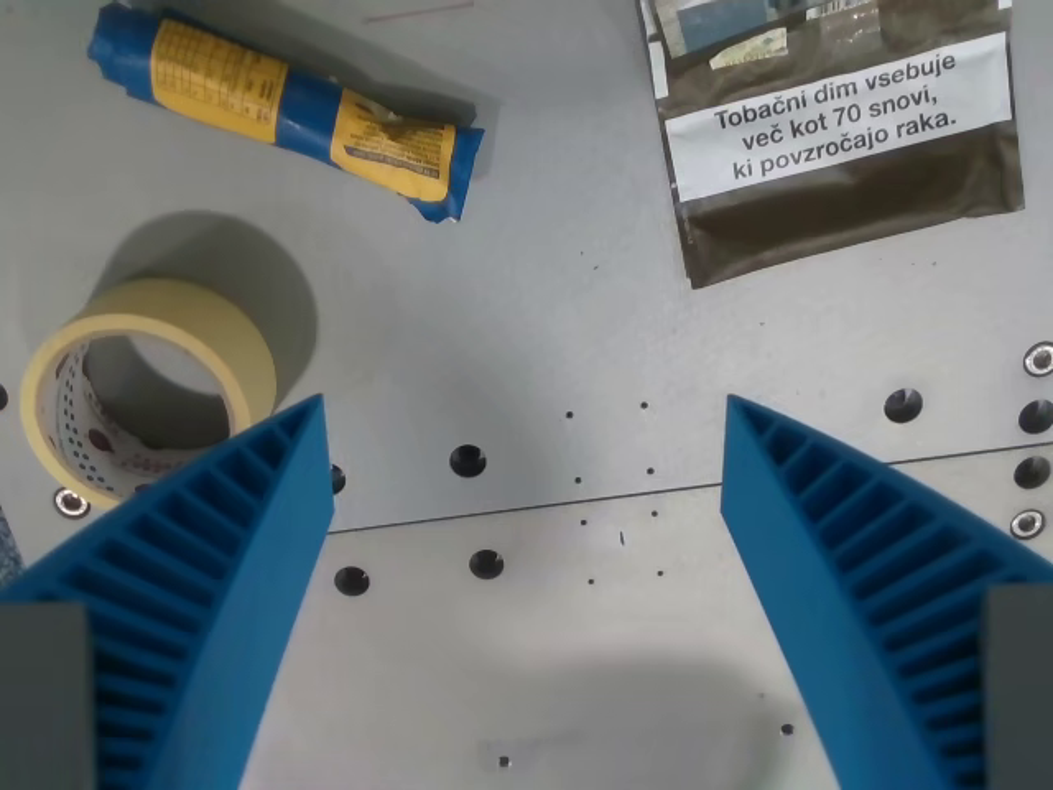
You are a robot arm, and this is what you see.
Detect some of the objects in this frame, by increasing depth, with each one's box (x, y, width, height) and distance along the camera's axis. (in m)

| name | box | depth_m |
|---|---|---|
| blue yellow wrapped roll | [89, 3, 395, 219] | 0.376 |
| brown tobacco pouch | [655, 0, 368, 288] | 0.417 |
| beige masking tape roll | [20, 278, 256, 231] | 0.433 |

